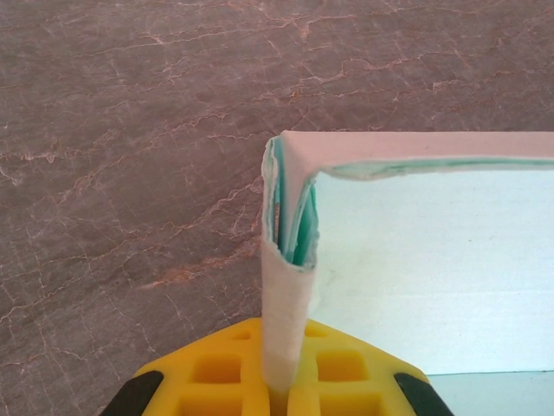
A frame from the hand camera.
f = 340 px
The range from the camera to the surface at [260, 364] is 0.066 metres.
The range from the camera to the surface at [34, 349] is 0.187 metres.
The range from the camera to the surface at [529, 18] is 0.409 metres.
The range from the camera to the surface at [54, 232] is 0.215 metres.
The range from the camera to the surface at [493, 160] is 0.066 metres.
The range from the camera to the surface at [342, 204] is 0.087 metres.
